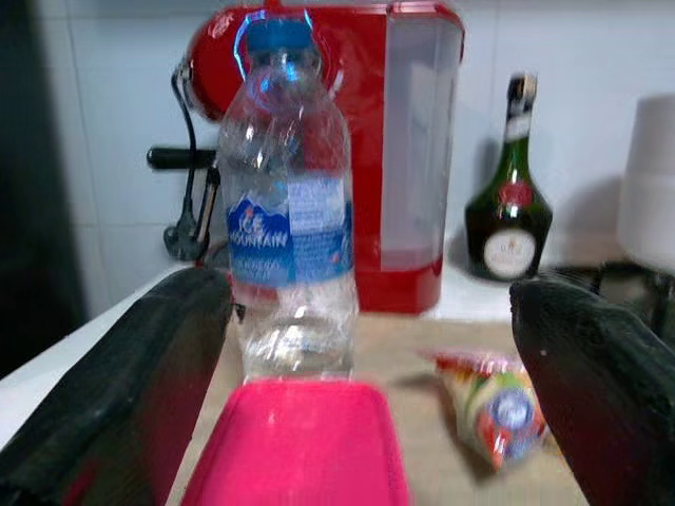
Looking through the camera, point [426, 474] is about 8.5 inches away.
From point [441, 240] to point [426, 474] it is 10.1 inches.
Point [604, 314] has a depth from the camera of 2.8 inches.
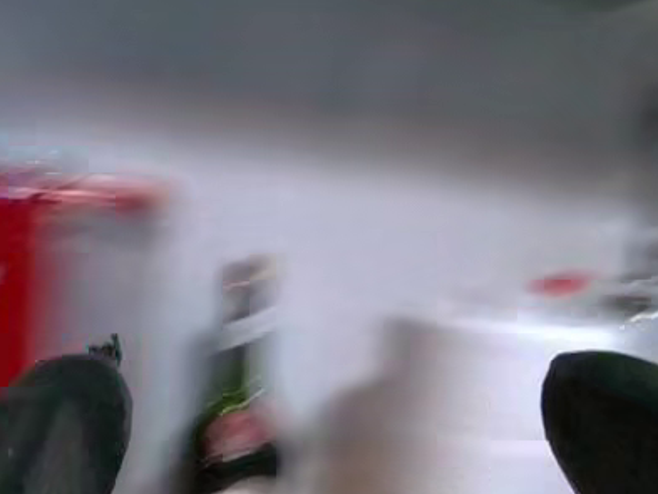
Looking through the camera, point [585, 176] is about 33.2 inches away.
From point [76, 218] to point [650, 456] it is 12.6 inches.
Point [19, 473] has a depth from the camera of 2.4 inches.
